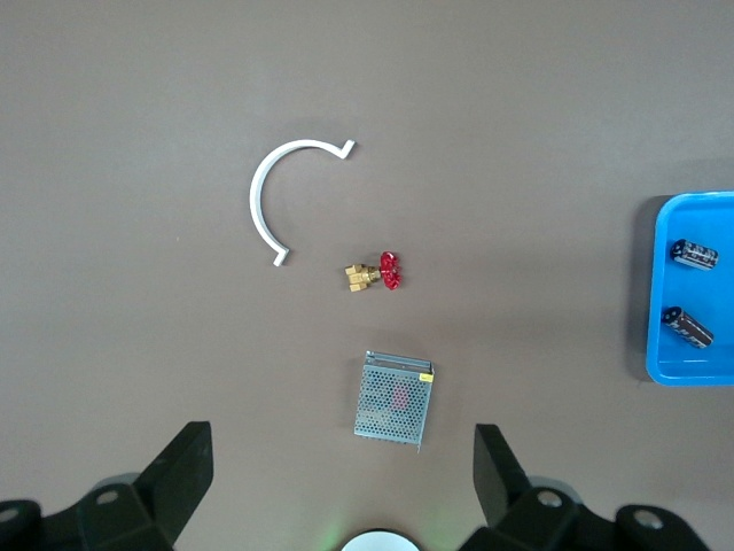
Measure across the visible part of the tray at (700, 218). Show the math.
True size ≈ 26.3 cm
Edges: (690, 193), (690, 385)
Apparent size = 385 - 193 = 192 px
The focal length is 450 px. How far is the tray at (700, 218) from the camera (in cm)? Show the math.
Distance = focal length × true size / apparent size = 450 × 26.3 / 192 = 61.6 cm
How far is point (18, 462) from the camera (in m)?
0.731
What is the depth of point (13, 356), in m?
0.697
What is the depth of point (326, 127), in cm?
60.6
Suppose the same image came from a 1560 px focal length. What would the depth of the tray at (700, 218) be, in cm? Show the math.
Distance = focal length × true size / apparent size = 1560 × 26.3 / 192 = 213.7 cm
